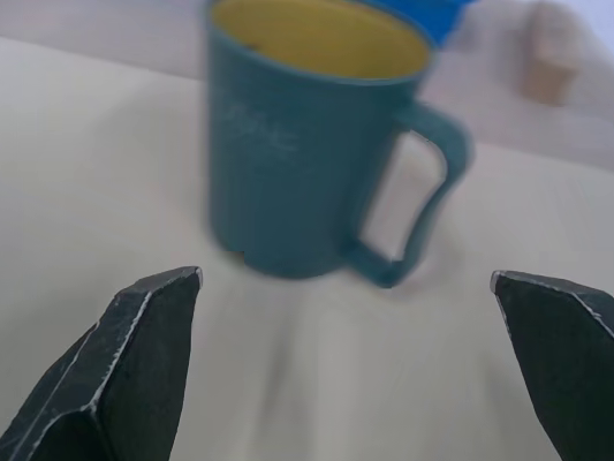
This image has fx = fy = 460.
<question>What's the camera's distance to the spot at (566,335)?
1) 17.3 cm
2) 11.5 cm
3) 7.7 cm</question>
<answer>3</answer>
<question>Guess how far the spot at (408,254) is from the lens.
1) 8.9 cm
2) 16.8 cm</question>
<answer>2</answer>
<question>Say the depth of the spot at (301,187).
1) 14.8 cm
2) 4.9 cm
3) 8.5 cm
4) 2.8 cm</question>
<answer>1</answer>
